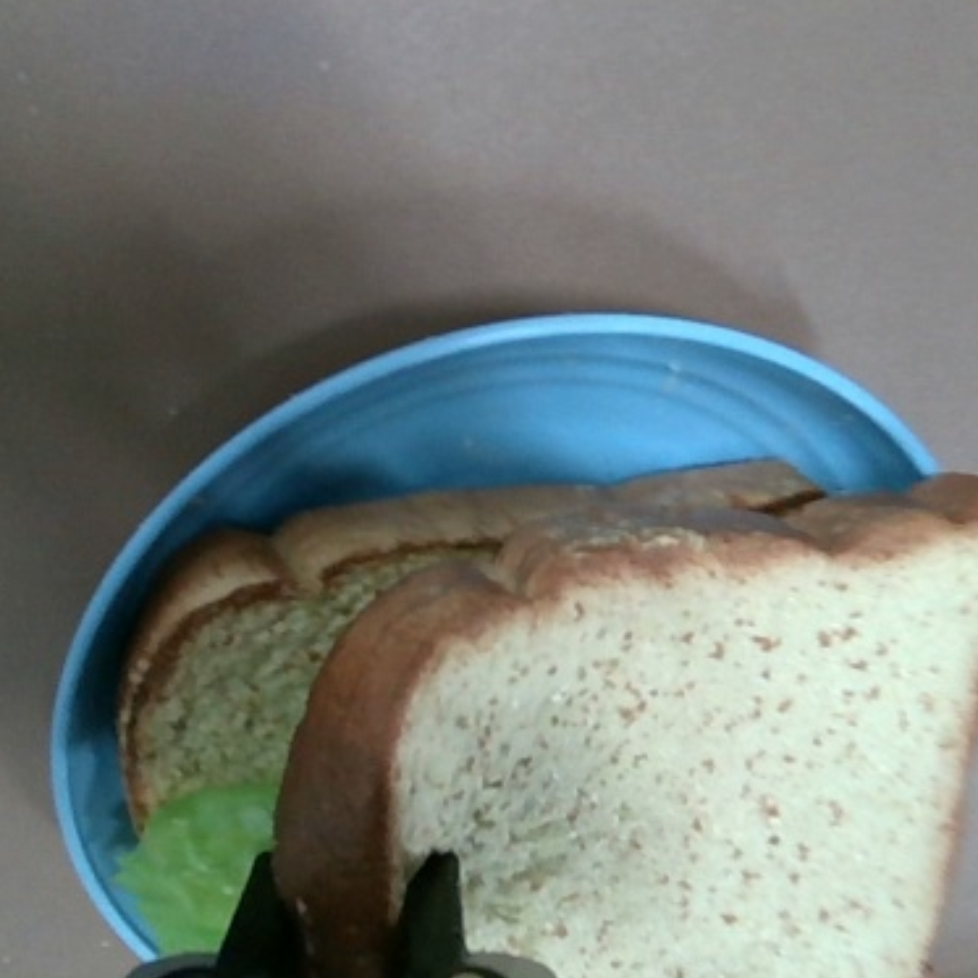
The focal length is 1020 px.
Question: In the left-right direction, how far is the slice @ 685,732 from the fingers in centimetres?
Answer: 5 cm to the right

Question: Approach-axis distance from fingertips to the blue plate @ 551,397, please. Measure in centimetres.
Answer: 4 cm

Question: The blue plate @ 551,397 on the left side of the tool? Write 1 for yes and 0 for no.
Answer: 0

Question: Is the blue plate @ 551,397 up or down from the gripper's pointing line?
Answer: up

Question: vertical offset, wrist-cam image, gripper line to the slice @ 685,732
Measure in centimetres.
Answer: 3 cm up

